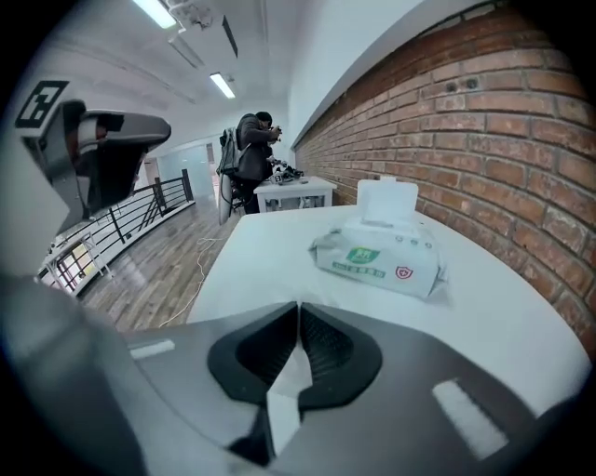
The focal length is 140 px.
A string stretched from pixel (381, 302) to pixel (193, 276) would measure 160.8 cm.
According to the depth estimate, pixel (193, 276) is 119.3 cm from the camera.
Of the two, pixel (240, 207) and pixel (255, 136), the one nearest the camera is pixel (255, 136).
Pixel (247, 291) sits 16.1 cm from the camera.
